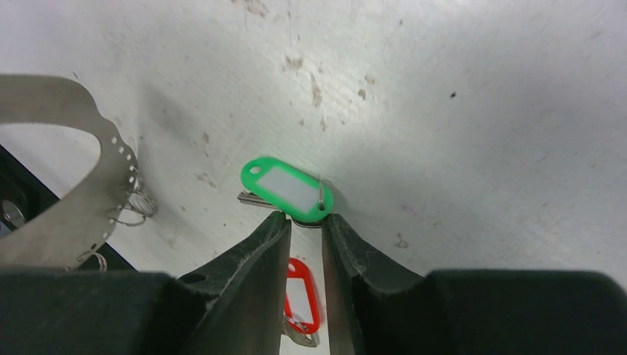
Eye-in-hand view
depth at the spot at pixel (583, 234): 11.9 centimeters
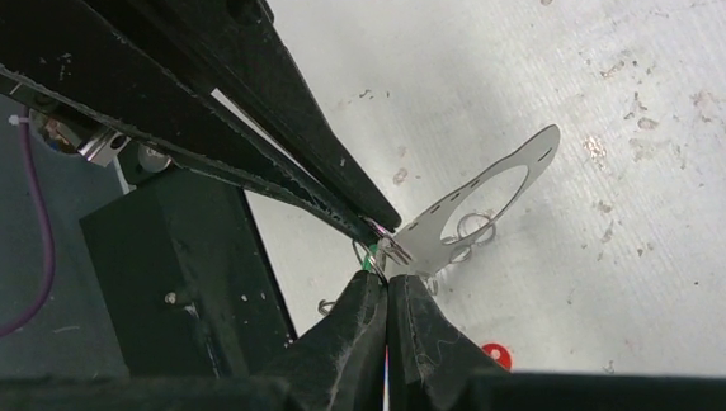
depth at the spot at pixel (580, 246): 32.4 centimeters
